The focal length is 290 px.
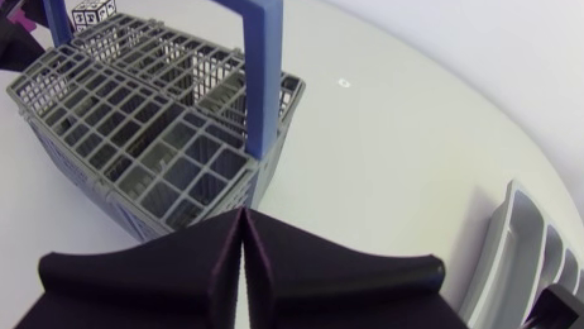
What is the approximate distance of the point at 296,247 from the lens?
64 millimetres

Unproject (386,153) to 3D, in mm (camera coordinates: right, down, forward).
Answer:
(121, -12, 354)

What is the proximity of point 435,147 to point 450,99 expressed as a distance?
156 mm

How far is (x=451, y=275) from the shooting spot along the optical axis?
0.273 metres

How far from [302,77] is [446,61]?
37.4 centimetres

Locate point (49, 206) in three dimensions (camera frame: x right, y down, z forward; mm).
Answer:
(-244, 51, 216)

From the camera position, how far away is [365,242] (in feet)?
0.916

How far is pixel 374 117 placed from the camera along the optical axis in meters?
0.391

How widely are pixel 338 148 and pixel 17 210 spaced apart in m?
0.379

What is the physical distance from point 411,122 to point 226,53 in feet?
0.991

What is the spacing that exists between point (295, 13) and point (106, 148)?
510mm

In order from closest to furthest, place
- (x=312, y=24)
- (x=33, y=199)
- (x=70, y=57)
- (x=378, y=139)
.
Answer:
(x=70, y=57), (x=33, y=199), (x=378, y=139), (x=312, y=24)

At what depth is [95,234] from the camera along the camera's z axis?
0.218m

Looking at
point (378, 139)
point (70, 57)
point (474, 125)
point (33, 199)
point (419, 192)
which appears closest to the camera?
point (70, 57)

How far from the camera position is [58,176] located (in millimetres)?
237

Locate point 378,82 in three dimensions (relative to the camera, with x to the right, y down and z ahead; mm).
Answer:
(144, -129, 442)

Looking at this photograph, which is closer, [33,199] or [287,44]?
[33,199]

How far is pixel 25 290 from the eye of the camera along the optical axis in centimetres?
16.1

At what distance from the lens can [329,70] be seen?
43.3 cm

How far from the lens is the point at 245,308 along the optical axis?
0.219 m

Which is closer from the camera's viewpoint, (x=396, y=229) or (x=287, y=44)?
(x=396, y=229)

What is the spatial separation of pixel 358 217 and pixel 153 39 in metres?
0.261

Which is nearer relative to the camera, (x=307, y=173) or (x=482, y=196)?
(x=307, y=173)
